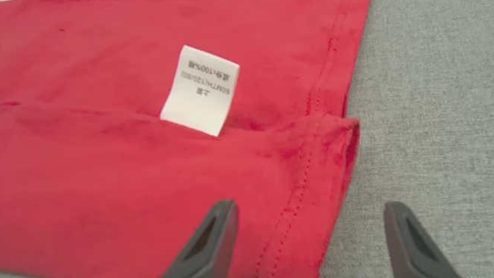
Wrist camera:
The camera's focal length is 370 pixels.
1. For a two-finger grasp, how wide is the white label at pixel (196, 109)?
2.6 centimeters
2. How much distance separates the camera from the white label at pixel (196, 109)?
16.0 centimeters
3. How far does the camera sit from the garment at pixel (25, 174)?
15.8 centimeters
